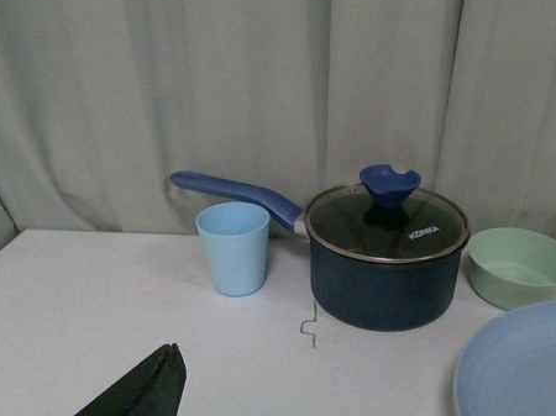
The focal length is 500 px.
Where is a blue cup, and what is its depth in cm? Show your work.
Location: (237, 263)
Opposite edges: (232, 203), (232, 295)
Size in pixels = 295 − 203 = 92 px
True size ≈ 10.2 cm
Depth = focal length × true size ÷ size in pixels = 500 × 10.2 ÷ 92 = 55.4 cm
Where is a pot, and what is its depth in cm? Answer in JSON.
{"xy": [386, 220], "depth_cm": 50.2}
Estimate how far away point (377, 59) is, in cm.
49.5
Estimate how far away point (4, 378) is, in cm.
43.6
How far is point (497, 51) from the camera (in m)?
0.484
